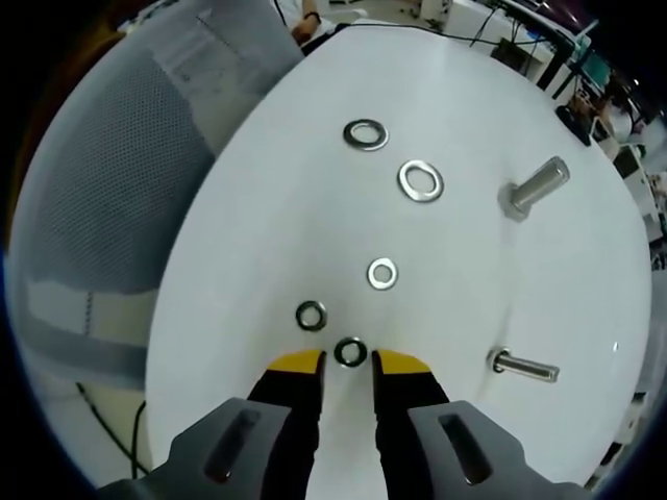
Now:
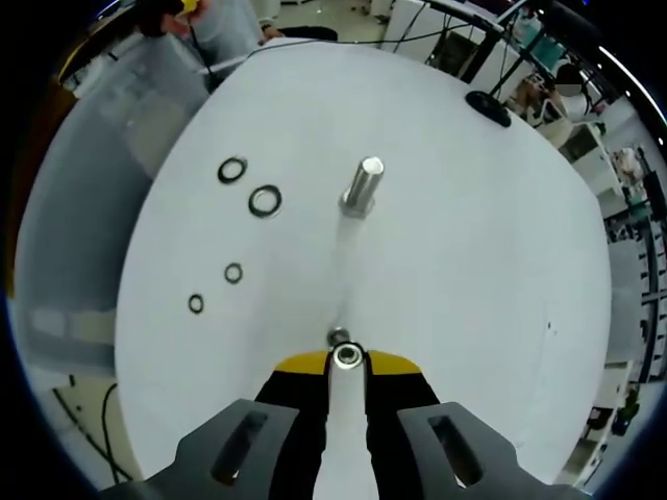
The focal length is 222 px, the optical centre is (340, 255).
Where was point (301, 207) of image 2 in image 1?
[463, 197]
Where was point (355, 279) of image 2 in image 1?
[516, 290]
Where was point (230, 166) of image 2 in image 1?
[361, 128]
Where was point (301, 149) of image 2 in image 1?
[446, 129]
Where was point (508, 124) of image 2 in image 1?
[588, 144]
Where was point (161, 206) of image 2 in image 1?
[247, 166]
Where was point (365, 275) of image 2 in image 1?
[523, 285]
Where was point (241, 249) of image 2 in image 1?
[392, 239]
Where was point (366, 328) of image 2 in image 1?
[518, 346]
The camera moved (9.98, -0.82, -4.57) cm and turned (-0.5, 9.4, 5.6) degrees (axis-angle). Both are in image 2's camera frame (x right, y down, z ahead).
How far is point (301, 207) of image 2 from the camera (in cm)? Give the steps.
In image 1: (463, 197)
Lens distortion: too large to triangulate
Depth by eye ≈ 20.3 cm
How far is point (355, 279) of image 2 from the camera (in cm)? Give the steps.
In image 1: (516, 290)
Lens distortion: too large to triangulate
Depth by eye ≈ 19.4 cm
